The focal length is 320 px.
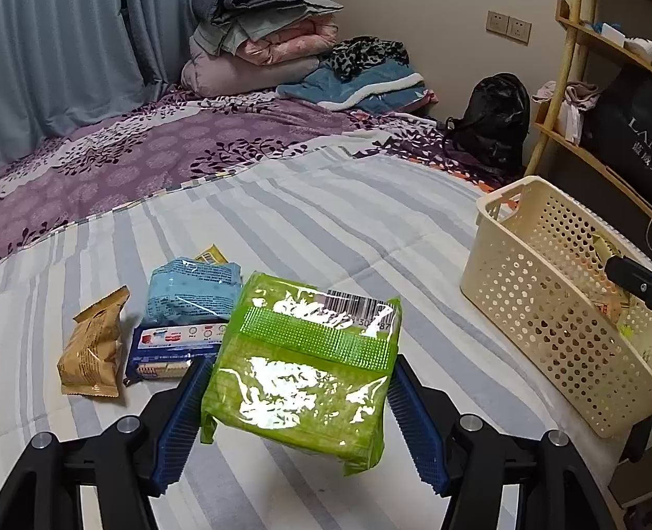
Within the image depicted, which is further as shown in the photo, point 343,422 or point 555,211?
point 555,211

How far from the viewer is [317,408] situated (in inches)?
3.58

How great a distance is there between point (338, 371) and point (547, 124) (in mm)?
861

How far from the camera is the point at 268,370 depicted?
3.80 inches

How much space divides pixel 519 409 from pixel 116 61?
1584mm

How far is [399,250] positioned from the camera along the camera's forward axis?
1.229 ft

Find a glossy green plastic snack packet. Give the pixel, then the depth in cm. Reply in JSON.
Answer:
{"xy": [306, 366], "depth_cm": 9.8}

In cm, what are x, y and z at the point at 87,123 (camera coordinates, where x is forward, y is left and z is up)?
(98.7, 99.9, 62.7)

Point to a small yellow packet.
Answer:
[210, 254]

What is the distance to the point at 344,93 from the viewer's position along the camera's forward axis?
1110 mm

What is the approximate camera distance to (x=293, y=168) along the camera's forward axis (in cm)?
69.9

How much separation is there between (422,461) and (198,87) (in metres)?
1.435

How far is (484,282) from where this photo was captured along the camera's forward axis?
11.59 inches

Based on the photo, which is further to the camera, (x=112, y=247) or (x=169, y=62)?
(x=169, y=62)

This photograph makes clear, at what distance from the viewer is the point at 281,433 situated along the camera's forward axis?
0.282 feet

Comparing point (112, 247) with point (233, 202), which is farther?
point (233, 202)

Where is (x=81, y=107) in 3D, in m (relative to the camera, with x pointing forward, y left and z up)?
(0.958, 1.030, 0.707)

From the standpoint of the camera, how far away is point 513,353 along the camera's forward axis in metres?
0.274

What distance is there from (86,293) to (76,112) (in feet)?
4.009
